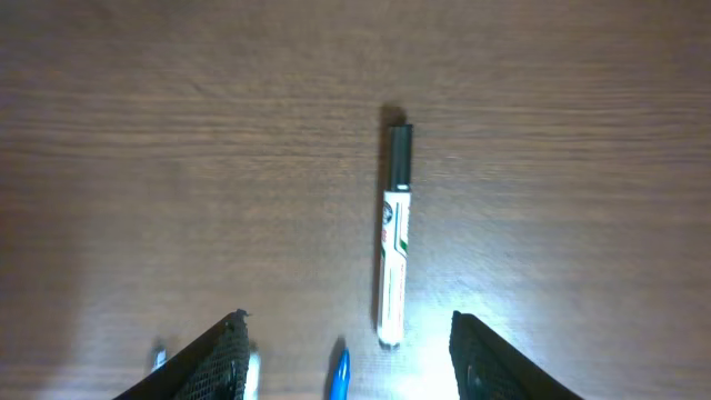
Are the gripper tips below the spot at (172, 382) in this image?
no
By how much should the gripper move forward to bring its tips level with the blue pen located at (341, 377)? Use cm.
about 9.2 cm
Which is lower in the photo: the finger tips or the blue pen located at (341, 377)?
the blue pen located at (341, 377)
